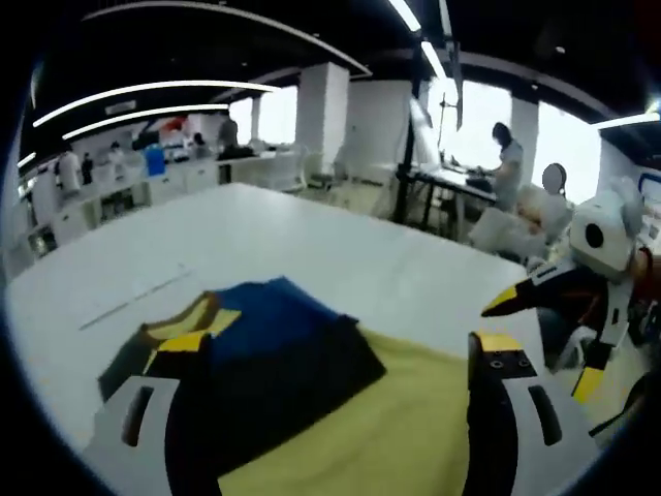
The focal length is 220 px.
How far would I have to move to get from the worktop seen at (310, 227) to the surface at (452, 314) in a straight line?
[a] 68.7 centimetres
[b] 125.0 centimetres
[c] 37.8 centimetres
[c] 37.8 centimetres

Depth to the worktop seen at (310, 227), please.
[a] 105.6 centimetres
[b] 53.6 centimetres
[b] 53.6 centimetres

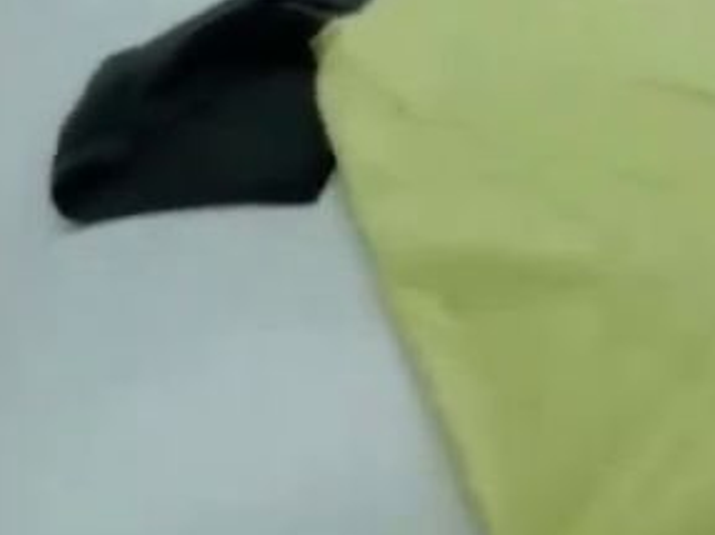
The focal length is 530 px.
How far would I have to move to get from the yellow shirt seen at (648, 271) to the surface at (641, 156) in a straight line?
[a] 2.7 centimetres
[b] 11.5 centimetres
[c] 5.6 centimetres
[c] 5.6 centimetres

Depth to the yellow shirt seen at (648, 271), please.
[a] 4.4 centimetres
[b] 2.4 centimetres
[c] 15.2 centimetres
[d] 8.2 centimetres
[c] 15.2 centimetres

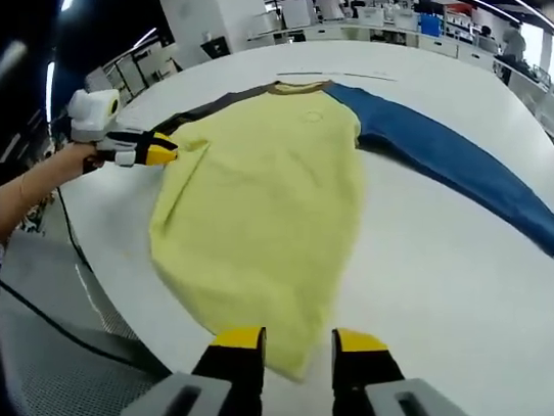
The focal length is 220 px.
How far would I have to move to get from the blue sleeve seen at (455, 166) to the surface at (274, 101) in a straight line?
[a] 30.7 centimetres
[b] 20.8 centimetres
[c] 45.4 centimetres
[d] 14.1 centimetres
[a] 30.7 centimetres

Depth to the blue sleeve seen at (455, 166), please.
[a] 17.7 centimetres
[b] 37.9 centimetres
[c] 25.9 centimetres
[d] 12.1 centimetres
[a] 17.7 centimetres

